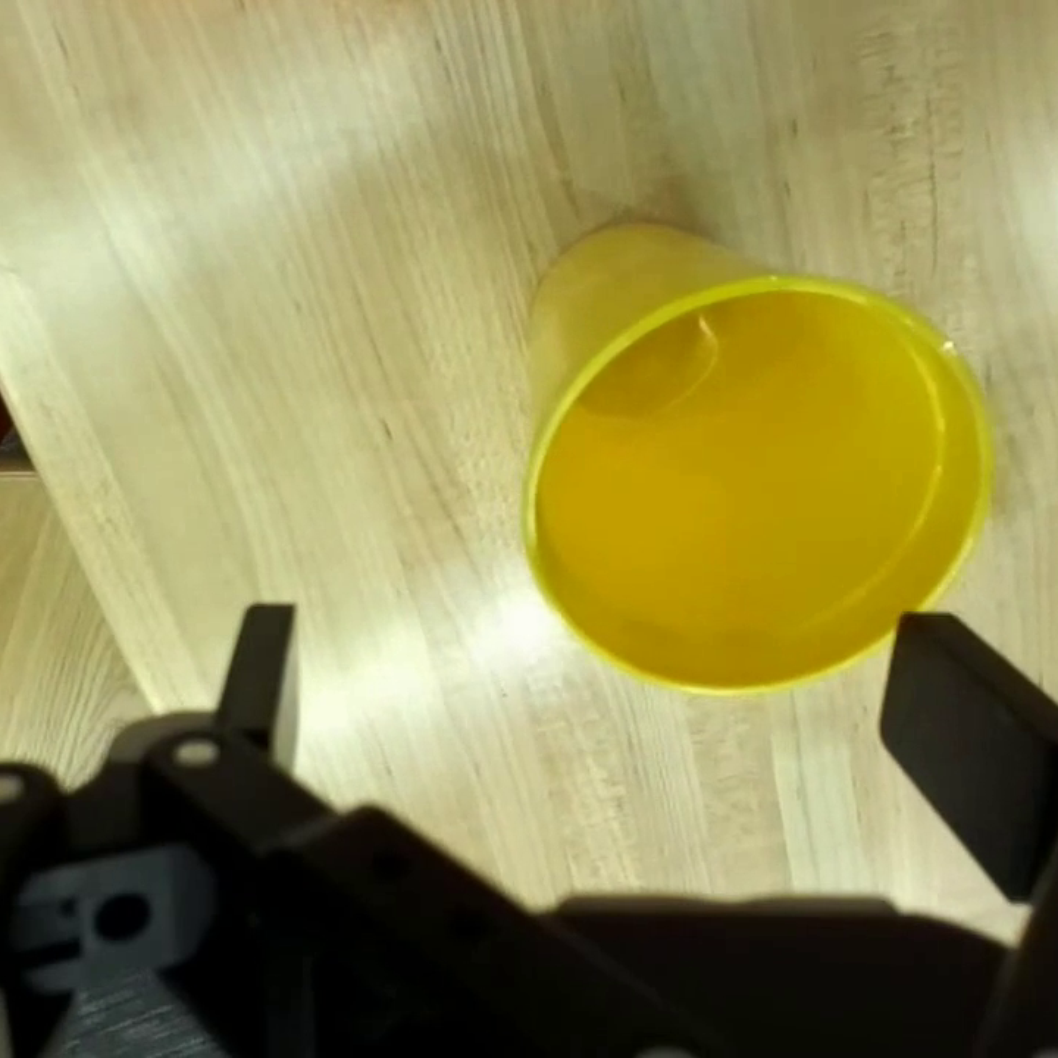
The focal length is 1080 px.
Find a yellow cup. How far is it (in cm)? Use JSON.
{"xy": [758, 468], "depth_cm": 27.3}
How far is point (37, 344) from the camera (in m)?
0.325
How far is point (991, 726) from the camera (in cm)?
13.4
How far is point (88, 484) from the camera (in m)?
0.345
